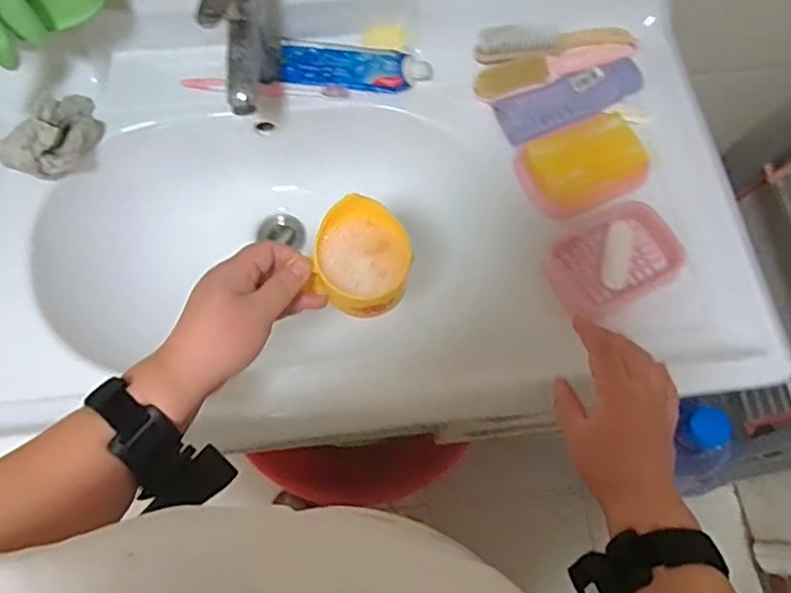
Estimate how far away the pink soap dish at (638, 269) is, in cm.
61.1
